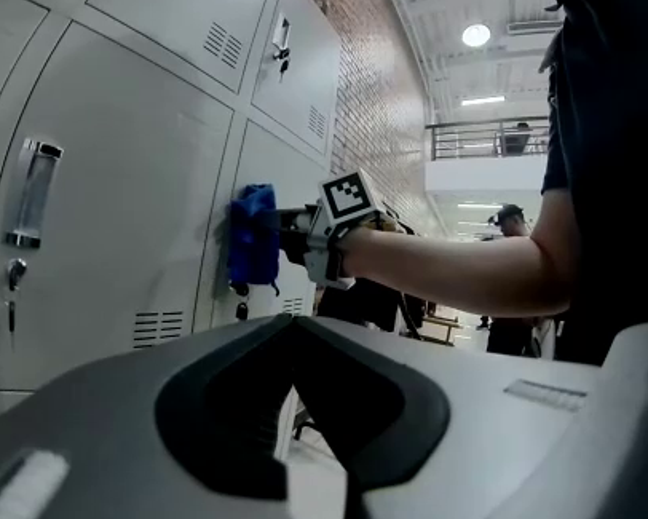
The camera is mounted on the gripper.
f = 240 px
Nearer to camera: the spot at (367, 150), or the spot at (466, 296)? Answer in a sentence.
Of the spot at (367, 150) and the spot at (466, 296), the one in front from the camera's view is the spot at (466, 296).

Depth reading at the spot at (157, 125) (cm)? Answer in a sentence.
The distance between the lens and the spot at (157, 125) is 22 centimeters.

From the viewpoint of this shot, is the spot at (442, 87) under 900 centimeters away?
yep

